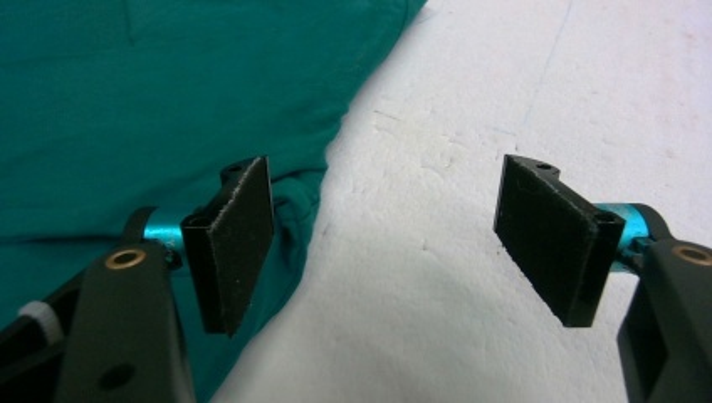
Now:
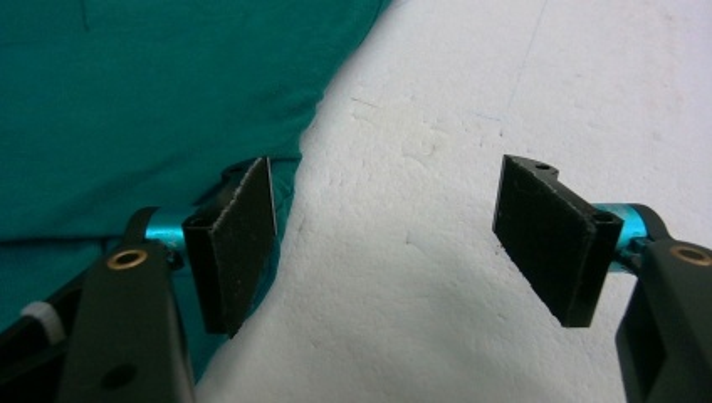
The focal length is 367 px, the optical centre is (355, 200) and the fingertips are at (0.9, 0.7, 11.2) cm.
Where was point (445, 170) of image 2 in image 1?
[462, 181]
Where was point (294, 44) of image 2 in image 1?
[322, 58]
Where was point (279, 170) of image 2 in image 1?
[306, 179]
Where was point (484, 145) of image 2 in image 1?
[499, 158]
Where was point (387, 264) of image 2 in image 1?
[404, 268]
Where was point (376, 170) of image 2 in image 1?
[397, 180]
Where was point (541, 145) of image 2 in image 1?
[555, 159]
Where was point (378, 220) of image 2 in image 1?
[397, 227]
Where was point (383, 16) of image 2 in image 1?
[406, 32]
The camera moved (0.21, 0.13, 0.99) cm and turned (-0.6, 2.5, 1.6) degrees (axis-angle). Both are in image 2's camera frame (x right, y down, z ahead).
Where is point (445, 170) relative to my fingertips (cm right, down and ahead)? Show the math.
Same point in image 1: (462, 181)
Lens distortion: small
Without the rotation = (462, 181) rotated by (0.6, -2.5, -1.6) degrees = (444, 175)
Shift in y = 175 - 170 = 5 px, too small to triangulate
Depth ≈ 14.2 cm
Right of the camera = (x - centre x) · depth / focal length = (445 - 355) · 14.2 / 367 = 3.5 cm
Down from the camera = (y - centre y) · depth / focal length = (170 - 200) · 14.2 / 367 = -1.2 cm
From the fingertips = (right, down, depth) - fingertips = (3.5, -1.2, 14.2) - (0.9, 0.7, 11.2) = (2.6, -1.9, 3.0) cm
Would the fingertips close on that exact spot? no
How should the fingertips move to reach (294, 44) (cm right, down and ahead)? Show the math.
Same point in image 1: (322, 58)
Lens distortion: small
Without the rotation = (322, 58) rotated by (0.6, -2.5, -1.6) degrees = (302, 54)
Shift in y = 54 - 44 = 10 px
Pixels from centre = 54 - 200 = -146 px
Depth = (focal length · move down - pixels from centre · move ahead) / shift = (367 · 0.13 - (-146) · 0.99) / 10 = (47.71 - (-144.54)) / 10 = 192.25 / 10 = 19.2 cm
Right of the camera = (x - centre x) · depth / focal length = (294 - 355) · 19.2 / 367 = -3.2 cm
Down from the camera = (y - centre y) · depth / focal length = (44 - 200) · 19.2 / 367 = -8.2 cm
From the fingertips = (right, down, depth) - fingertips = (-3.2, -8.2, 19.2) - (0.9, 0.7, 11.2) = (-4.1, -8.9, 8.0) cm
Would the fingertips close on that exact spot? no
